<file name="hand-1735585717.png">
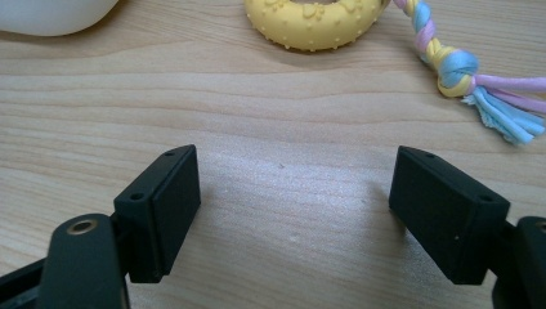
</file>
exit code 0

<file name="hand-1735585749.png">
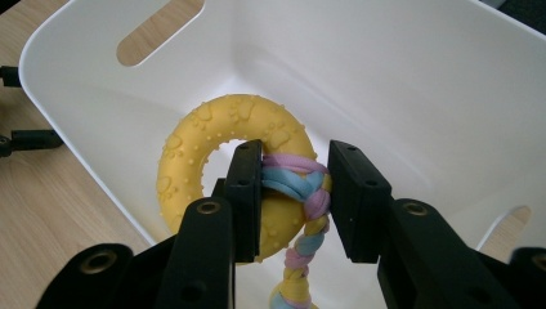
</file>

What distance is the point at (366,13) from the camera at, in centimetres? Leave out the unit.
18.3
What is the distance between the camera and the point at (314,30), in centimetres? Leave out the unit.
22.7
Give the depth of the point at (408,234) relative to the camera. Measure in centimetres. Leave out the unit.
6.1
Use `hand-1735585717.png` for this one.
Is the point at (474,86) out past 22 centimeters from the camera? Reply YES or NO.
NO
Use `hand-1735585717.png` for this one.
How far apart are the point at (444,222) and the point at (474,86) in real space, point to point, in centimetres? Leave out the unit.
8.0
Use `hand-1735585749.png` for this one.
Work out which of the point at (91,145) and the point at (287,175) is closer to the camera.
point at (287,175)
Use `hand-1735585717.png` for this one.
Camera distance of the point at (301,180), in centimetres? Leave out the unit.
10.8
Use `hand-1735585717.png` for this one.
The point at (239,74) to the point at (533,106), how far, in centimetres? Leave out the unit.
12.7
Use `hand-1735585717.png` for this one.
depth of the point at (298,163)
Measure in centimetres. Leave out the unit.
11.2
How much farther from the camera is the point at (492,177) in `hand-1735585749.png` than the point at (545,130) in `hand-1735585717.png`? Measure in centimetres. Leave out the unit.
8.1
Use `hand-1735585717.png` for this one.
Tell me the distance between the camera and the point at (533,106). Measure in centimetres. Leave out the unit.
11.7
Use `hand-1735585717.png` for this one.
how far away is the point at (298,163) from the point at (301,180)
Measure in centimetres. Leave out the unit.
0.8
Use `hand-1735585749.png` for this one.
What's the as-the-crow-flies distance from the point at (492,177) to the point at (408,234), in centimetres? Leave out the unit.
18.8
